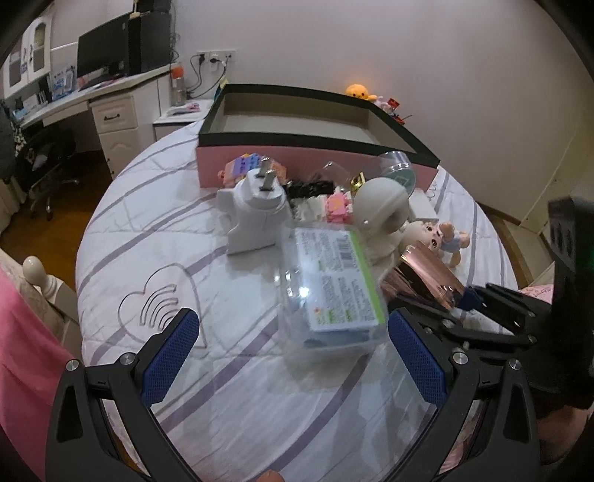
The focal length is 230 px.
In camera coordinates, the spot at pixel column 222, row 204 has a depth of 7.1 in.
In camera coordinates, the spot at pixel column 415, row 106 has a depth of 46.6 in.
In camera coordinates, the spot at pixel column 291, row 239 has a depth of 5.7 in.
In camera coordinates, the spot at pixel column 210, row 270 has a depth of 6.1 in.
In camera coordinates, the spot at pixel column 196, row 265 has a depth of 6.1 in.
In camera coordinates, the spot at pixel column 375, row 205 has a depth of 5.8 in.
